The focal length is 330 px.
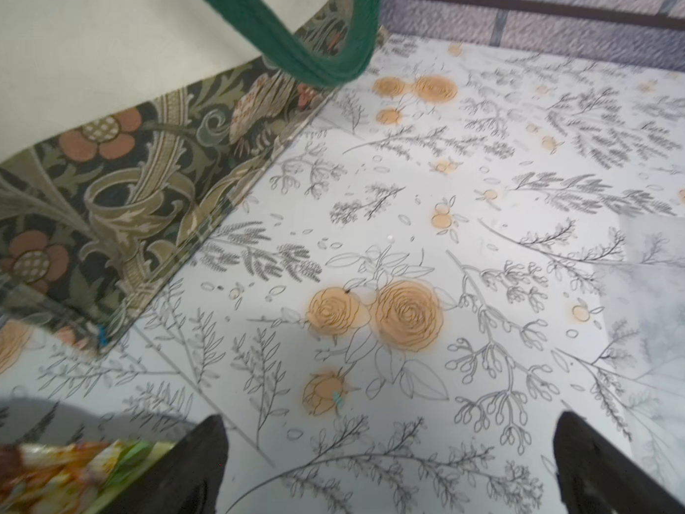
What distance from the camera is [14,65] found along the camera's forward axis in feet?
0.36

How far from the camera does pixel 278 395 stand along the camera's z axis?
0.17 metres

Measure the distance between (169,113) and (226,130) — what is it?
3.5 cm

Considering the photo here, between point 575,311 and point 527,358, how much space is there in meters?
0.04

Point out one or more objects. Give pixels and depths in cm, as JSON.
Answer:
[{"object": "yellow snack packet", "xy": [10, 479], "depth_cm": 15.5}]

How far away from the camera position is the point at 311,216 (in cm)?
22.2

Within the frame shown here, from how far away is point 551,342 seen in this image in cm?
16.6

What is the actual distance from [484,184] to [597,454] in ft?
0.59

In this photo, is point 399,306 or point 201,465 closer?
point 201,465

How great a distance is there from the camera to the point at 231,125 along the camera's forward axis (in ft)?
0.63

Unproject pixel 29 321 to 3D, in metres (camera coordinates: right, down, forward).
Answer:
(-0.129, 0.024, 0.159)

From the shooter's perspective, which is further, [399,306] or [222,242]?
[222,242]

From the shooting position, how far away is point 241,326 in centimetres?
18.9

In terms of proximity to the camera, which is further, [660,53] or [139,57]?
[660,53]

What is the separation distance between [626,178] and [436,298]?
17.4cm

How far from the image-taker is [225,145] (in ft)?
0.64

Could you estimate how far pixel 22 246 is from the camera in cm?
14.2

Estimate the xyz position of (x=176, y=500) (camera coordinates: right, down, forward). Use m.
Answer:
(-0.036, 0.050, 0.082)
